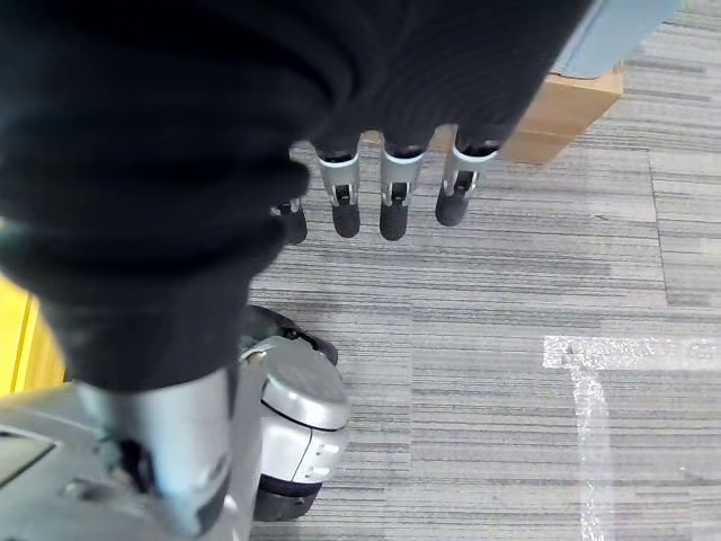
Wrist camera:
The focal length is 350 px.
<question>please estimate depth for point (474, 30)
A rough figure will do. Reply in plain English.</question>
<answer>Roughly 72 mm from the viewpoint.</answer>
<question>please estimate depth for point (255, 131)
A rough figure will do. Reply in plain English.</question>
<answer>Roughly 65 mm from the viewpoint.</answer>
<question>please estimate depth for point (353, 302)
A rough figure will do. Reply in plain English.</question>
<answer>Roughly 555 mm from the viewpoint.</answer>
